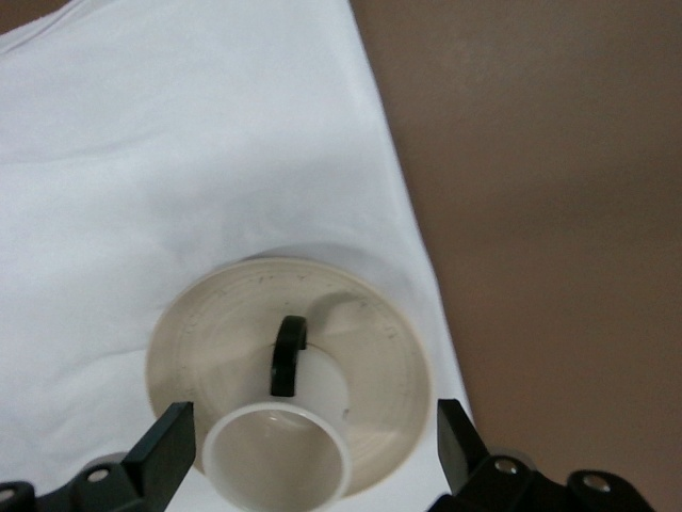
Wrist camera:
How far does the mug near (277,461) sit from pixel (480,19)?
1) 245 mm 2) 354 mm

2) 354 mm

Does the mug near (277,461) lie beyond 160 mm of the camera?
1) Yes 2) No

1) Yes

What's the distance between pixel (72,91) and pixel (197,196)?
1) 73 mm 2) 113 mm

2) 113 mm

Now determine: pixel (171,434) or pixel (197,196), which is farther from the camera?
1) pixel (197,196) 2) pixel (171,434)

1) pixel (197,196)

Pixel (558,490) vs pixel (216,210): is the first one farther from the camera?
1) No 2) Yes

1) No

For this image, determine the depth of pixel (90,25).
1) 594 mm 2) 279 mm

2) 279 mm

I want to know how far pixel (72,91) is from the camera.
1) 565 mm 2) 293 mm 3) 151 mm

2) 293 mm

